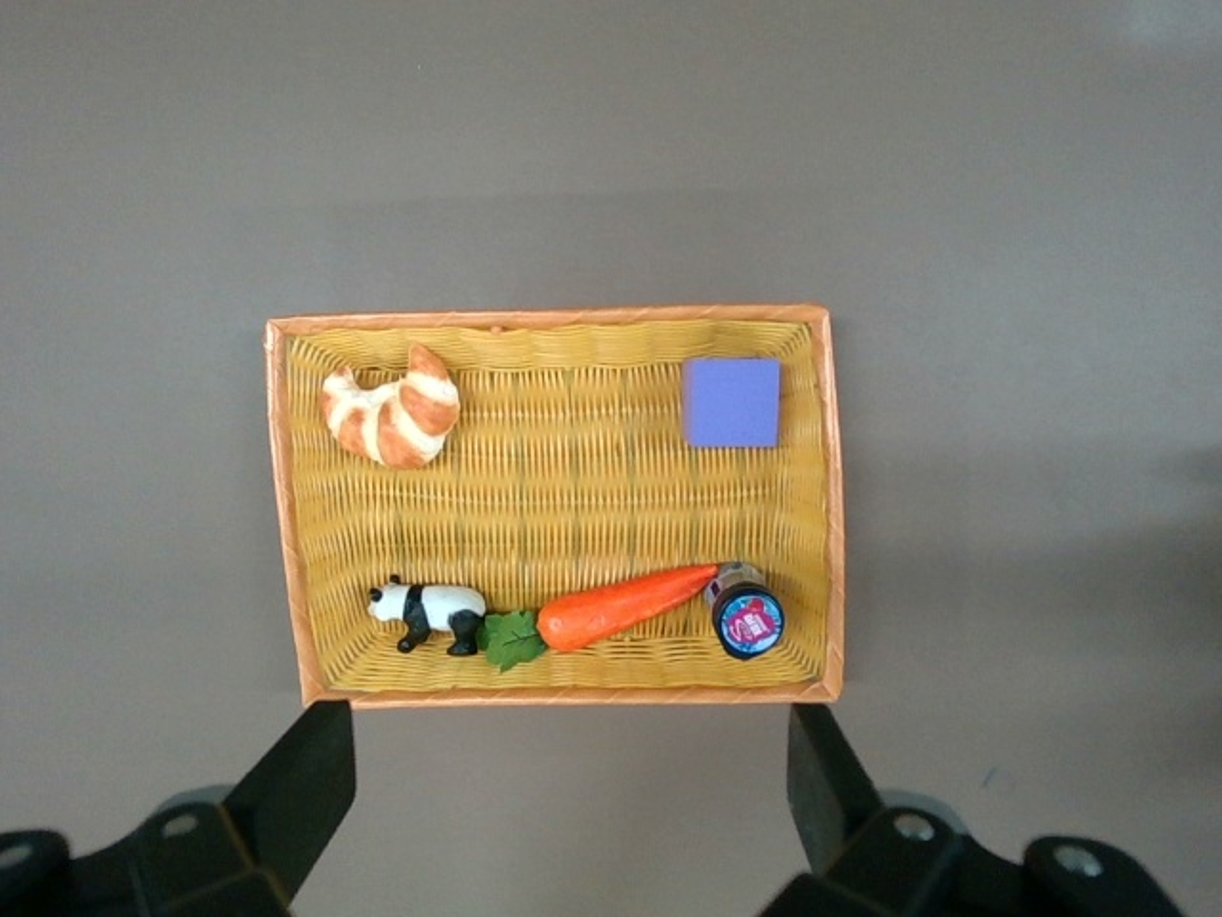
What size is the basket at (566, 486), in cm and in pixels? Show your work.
Actual span ≈ 39.5 cm
Edges: (280, 516), (841, 501)
Span in the image = √((841 − 280)² + (516 − 501)²) = 561 px
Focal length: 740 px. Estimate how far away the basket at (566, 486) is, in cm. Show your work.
Distance = focal length × actual span / span in the image = 740 × 39.5 / 561 = 52.1 cm
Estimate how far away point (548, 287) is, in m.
0.57
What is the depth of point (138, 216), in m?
0.56
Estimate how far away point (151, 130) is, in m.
0.56
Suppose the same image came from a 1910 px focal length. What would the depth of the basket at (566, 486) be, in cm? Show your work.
Distance = focal length × actual span / span in the image = 1910 × 39.5 / 561 = 134.5 cm
